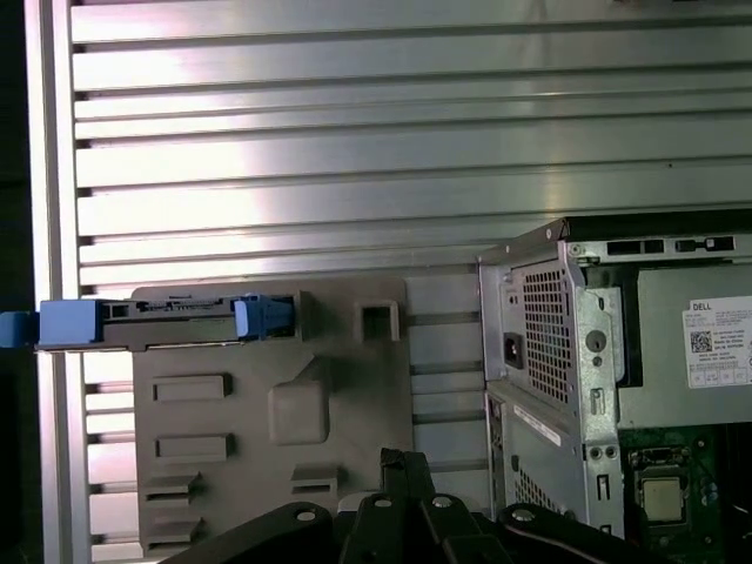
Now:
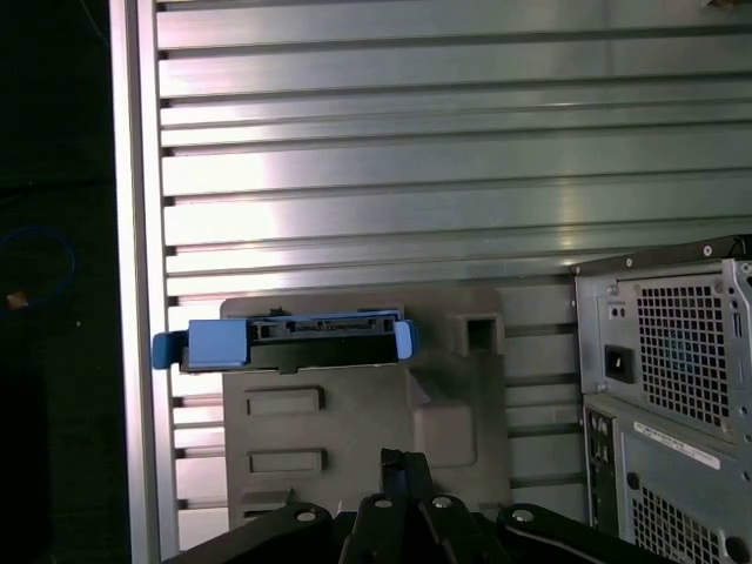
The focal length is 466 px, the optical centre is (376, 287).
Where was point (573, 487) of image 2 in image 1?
[480, 472]
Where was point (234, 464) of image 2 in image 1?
[142, 449]
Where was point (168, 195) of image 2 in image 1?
[83, 186]
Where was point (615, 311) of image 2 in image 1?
[511, 299]
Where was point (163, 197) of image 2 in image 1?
[78, 189]
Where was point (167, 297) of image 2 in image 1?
[80, 286]
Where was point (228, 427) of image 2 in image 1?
[137, 412]
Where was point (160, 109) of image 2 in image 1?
[74, 102]
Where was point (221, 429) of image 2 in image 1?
[132, 415]
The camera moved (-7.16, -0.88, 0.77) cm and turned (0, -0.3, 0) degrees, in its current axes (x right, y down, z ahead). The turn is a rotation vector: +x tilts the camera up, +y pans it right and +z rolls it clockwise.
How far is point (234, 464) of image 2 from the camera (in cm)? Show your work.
Same point in image 1: (142, 449)
Lens distortion: small
With the camera's turn undone = (142, 449) rotated by (0, 0.3, 0) degrees = (145, 449)
Disparity in x = 145 - 234 = -89 px
Pixels from centre = 145 - 376 = -231 px
Depth = (focal length · move right - pixels from centre · move ahead) / disparity = (466 · (-7.16) - (-231) · 0.77) / (-89) = (-3336.56 - (-177.87)) / (-89) = -3158.69 / (-89) = 35.5 cm
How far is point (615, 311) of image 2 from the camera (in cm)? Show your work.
Same point in image 1: (511, 299)
Lens distortion: small
With the camera's turn undone = (511, 299) rotated by (0, 0.3, 0) degrees = (514, 299)
Disparity in x = 514 - 615 = -101 px
Pixels from centre = 514 - 376 = 138 px
Depth = (focal length · move right - pixels from centre · move ahead) / disparity = (466 · (-7.16) - 138 · 0.77) / (-101) = (-3336.56 - 106.26) / (-101) = -3442.82 / (-101) = 34.1 cm
